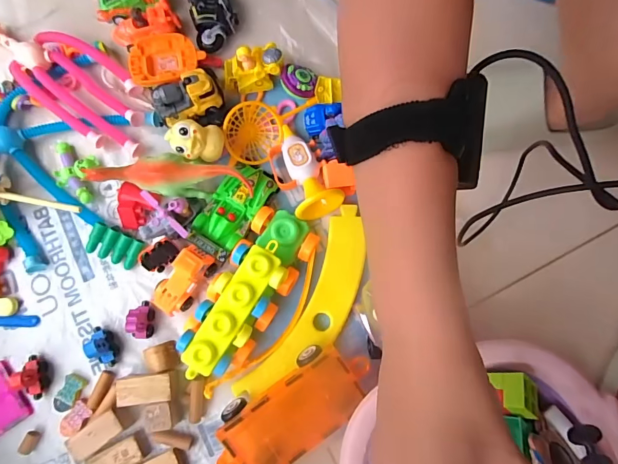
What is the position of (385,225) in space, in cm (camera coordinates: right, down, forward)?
(4.0, -0.4, 20.9)

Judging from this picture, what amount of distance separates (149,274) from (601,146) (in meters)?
0.596

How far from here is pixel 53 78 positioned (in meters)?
0.545

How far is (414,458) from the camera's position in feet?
0.627

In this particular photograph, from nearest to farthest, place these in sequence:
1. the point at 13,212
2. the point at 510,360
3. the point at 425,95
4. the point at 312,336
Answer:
the point at 425,95, the point at 510,360, the point at 312,336, the point at 13,212

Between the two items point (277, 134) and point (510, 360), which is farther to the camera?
point (277, 134)

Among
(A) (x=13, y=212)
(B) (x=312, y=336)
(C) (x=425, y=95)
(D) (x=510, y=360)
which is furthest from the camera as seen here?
(A) (x=13, y=212)

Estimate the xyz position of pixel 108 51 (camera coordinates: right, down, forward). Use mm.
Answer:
(-277, -249, 558)

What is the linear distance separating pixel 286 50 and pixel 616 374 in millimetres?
644

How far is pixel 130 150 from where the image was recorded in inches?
20.58

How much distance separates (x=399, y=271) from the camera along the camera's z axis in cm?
21.1

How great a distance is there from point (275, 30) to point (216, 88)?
0.486ft

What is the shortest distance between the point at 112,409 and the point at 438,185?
1.441ft

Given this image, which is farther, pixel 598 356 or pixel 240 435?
pixel 598 356

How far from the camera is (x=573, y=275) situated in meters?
0.506

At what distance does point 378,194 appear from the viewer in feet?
0.681

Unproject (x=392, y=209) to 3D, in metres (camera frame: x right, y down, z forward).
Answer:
(0.042, -0.012, 0.206)

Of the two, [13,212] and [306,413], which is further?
[13,212]

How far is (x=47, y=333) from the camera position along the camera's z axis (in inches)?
19.47

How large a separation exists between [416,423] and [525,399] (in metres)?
0.237

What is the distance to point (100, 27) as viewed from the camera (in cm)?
57.3

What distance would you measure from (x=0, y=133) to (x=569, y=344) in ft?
2.465

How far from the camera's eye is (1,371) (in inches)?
19.10
